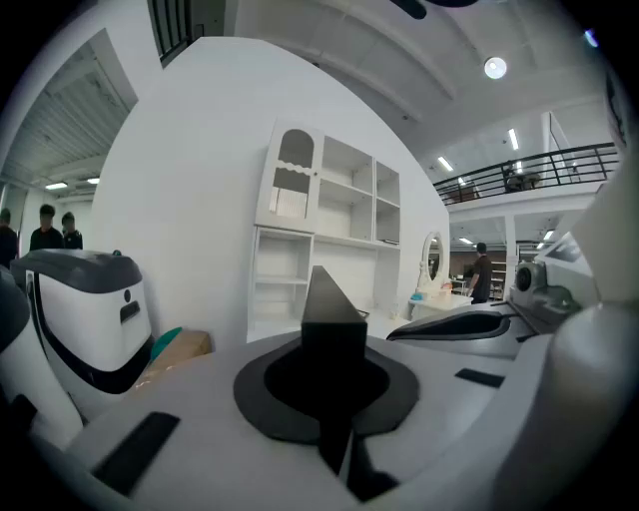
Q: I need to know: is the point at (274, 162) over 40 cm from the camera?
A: Yes
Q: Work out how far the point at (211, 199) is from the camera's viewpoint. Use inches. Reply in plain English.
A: The point at (211, 199) sits 29.8 in from the camera.
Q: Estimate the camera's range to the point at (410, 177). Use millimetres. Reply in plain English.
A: The camera sees the point at (410, 177) at a depth of 1585 mm.
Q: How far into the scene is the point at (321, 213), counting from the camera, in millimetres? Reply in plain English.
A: From the viewpoint of this photo, the point at (321, 213) is 1047 mm away.
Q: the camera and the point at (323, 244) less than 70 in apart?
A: Yes
